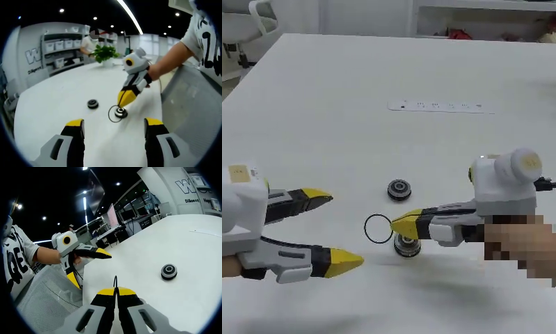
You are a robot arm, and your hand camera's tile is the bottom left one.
How much distance separates the camera from the spot at pixel (134, 200) (cm)? Leave out the unit. -> 314.0
Quick one: depth of the spot at pixel (154, 266) (cm)? Leave out the unit. -> 19.3
distance from camera to the spot at pixel (142, 233) (cm)? Leave out the unit. -> 53.9
hey which is further back, the spot at pixel (91, 266) or the spot at pixel (156, 196) -> spot at pixel (156, 196)
Looking at this photo, what's the depth of the spot at pixel (123, 228) (cm)? Leave out the unit. -> 75.0
